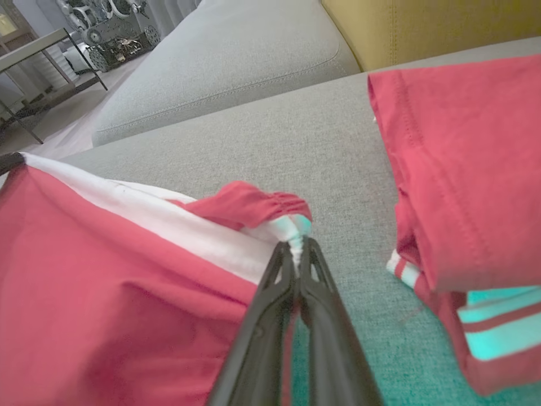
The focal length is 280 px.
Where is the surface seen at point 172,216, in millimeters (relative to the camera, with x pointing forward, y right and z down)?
(143, -49, 7)

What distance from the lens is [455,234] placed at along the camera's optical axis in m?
0.083

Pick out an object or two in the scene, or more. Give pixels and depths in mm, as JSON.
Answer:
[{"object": "folded garment", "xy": [508, 170], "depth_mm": 95}]

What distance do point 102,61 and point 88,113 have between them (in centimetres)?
119.9

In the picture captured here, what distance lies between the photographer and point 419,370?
0.319ft

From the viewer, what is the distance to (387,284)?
0.123 meters

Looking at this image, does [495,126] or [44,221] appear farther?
[44,221]

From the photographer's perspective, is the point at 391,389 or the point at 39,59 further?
the point at 39,59

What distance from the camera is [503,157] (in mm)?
101

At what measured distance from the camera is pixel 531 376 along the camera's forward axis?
0.078 metres

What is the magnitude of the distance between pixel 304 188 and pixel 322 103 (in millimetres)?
127

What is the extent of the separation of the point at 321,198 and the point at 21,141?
2.539m

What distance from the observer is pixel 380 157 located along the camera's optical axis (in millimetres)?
184

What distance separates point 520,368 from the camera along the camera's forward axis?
7.9 centimetres

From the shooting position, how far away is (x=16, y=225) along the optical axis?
21.1cm

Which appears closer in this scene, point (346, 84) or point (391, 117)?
point (391, 117)

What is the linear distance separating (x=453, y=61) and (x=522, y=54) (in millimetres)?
62

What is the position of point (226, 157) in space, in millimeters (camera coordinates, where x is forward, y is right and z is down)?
(242, -36, -38)
